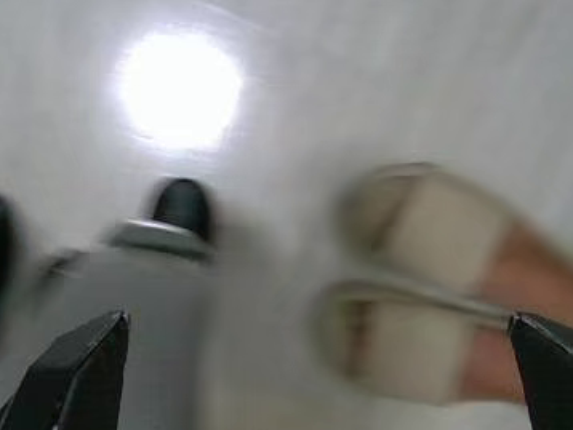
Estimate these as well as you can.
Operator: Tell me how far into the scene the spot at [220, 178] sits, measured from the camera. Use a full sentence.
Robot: The estimated depth of the spot at [220, 178] from the camera is 62.4 centimetres.
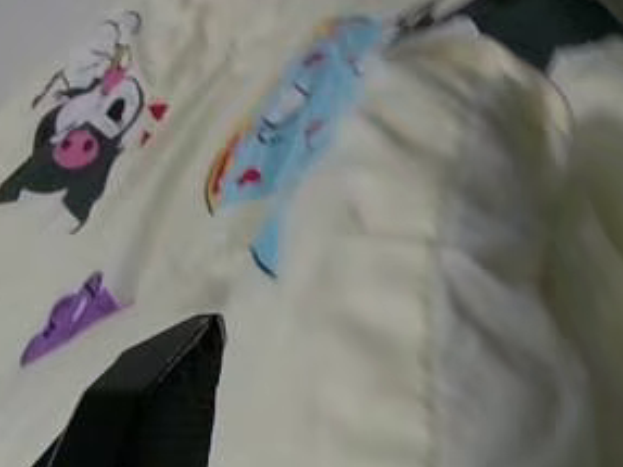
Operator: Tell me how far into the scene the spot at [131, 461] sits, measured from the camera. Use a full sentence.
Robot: The estimated depth of the spot at [131, 461] from the camera is 8.2 centimetres.
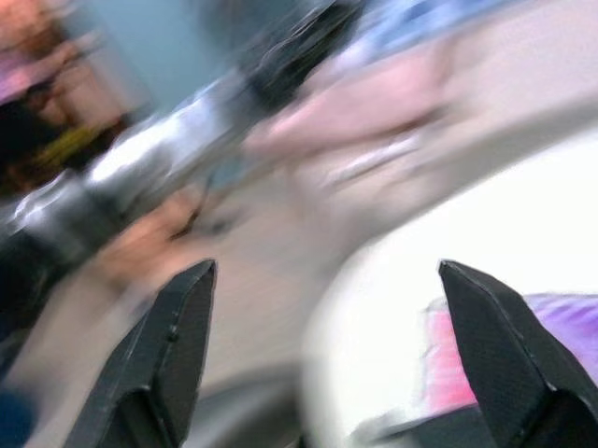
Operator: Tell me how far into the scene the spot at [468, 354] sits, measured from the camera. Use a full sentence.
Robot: The estimated depth of the spot at [468, 354] from the camera is 9.5 centimetres.
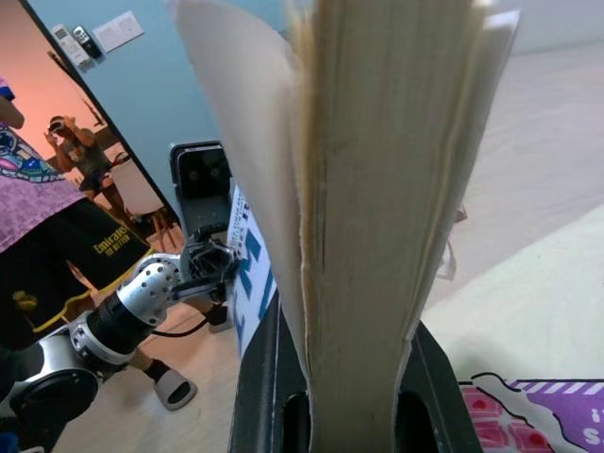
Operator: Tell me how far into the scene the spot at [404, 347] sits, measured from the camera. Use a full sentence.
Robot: The estimated depth of the spot at [404, 347] from the camera is 6.2 centimetres.
